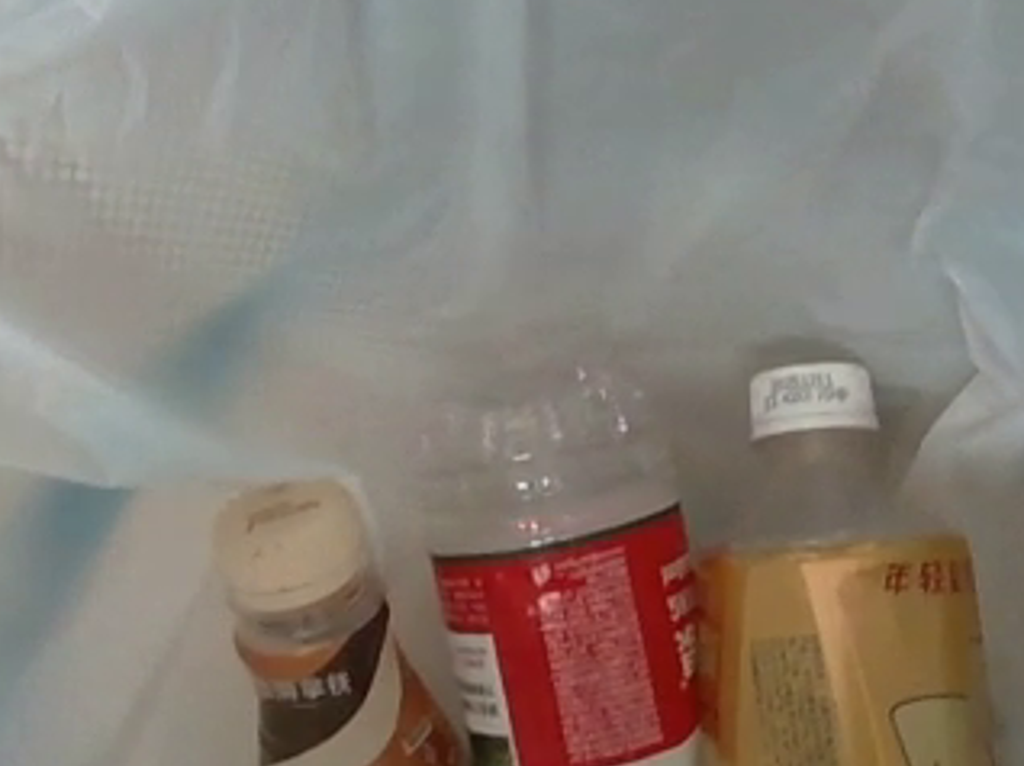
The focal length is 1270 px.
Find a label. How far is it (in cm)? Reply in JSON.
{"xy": [578, 632], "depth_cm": 28.8}
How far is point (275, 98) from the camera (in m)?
0.22
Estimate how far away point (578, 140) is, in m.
0.25
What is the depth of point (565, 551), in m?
0.29
